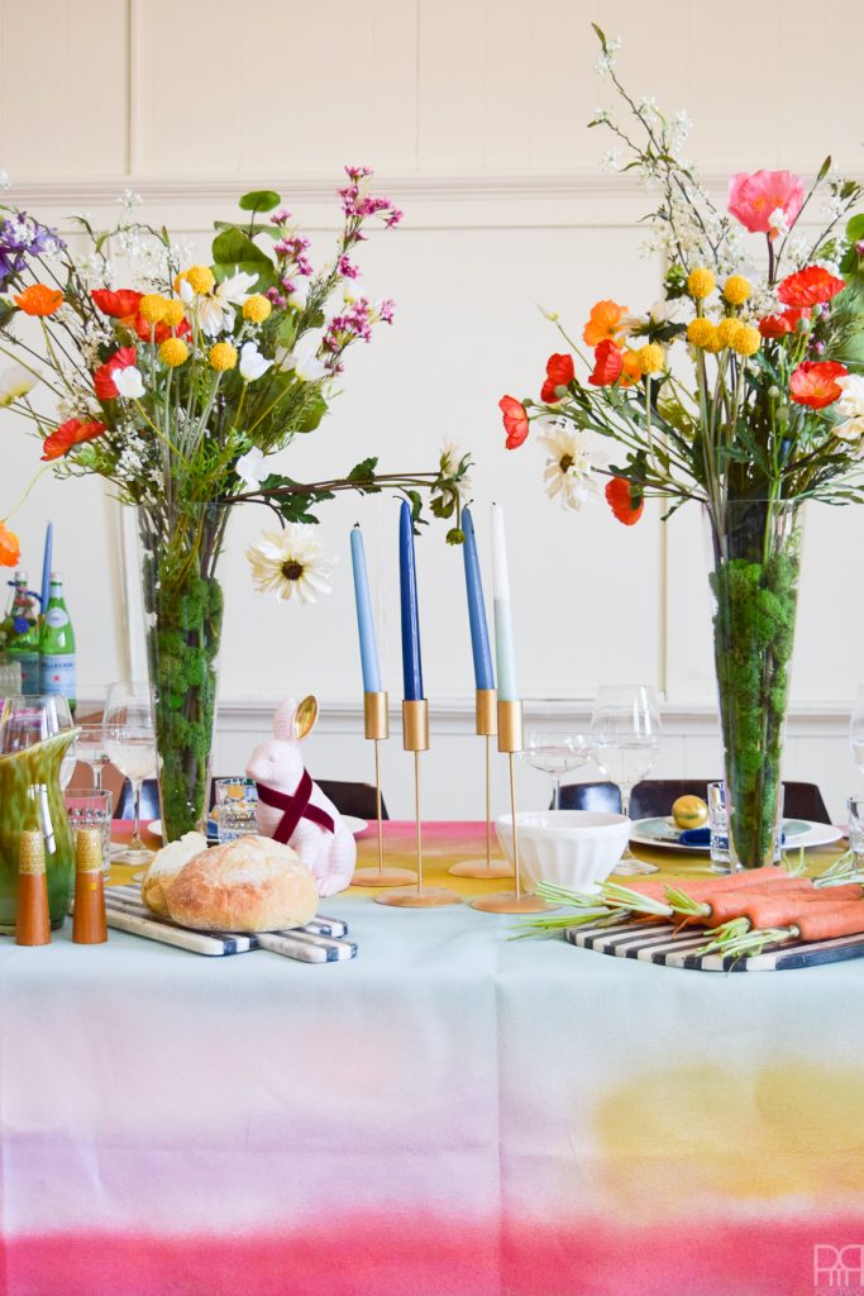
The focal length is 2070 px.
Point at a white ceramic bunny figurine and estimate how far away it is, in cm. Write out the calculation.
Position in the image: (301, 801)
Edge pixels: (277, 708), (332, 895)
Size in pixels = √((332 − 277)² + (895 − 708)²) = 195 px
Actual size ≈ 22.4 cm
Distance from the camera = focal length × actual size ÷ size in pixels = 2070 × 22.4 ÷ 195 = 237.8 cm
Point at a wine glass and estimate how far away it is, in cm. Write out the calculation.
Position in the image: (626, 747)
Edge pixels: (624, 686), (630, 873)
Size in pixels = √((630 − 624)² + (873 − 686)²) = 187 px
Actual size ≈ 23.2 cm
Distance from the camera = focal length × actual size ÷ size in pixels = 2070 × 23.2 ÷ 187 = 256.8 cm
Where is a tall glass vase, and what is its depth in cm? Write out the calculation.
Position in the image: (753, 660)
Edge pixels: (750, 867), (755, 499)
Size in pixels = √((755 − 750)² + (867 − 499)²) = 368 px
Actual size ≈ 43.6 cm
Distance from the camera = focal length × actual size ÷ size in pixels = 2070 × 43.6 ÷ 368 = 245.2 cm
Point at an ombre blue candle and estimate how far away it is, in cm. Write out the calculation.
Position in the image: (410, 609)
Edge pixels: (404, 500), (413, 700)
Size in pixels = √((413 − 404)² + (700 − 500)²) = 200 px
Actual size ≈ 22.8 cm
Distance from the camera = focal length × actual size ÷ size in pixels = 2070 × 22.8 ÷ 200 = 236.0 cm
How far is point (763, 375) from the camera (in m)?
2.451
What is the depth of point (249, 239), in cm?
264.4
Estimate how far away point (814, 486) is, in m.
2.473
